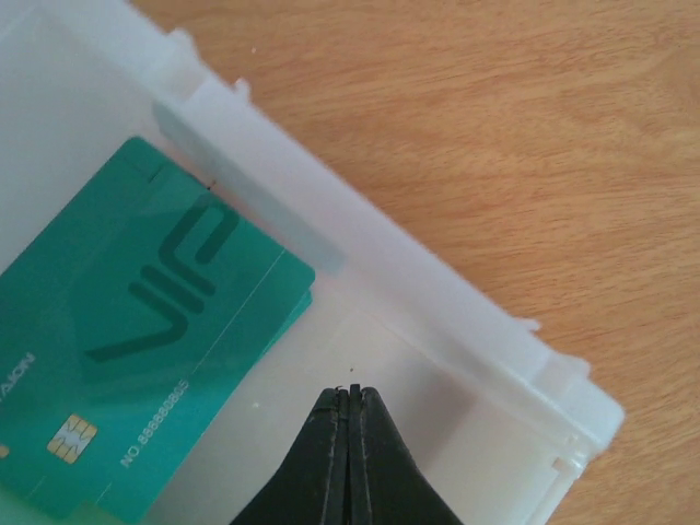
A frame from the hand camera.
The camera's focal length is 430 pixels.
### Could you check if the point at x=73, y=325 is closer to the camera than 20 cm?
Yes

### Of the two, the point at x=416, y=158 and the point at x=102, y=179, which one is farther back? Tell me briefly.
Looks like the point at x=416, y=158.

### Tell me the distance from the viewpoint to the point at x=291, y=60. Tell me briefly.
Depth: 15.8 cm.

### Is the point at x=360, y=156 at less than 9 cm from the camera?
No

### What depth would a depth sensor at the camera report for the point at x=408, y=396? Tell me briefly.
15.6 cm.

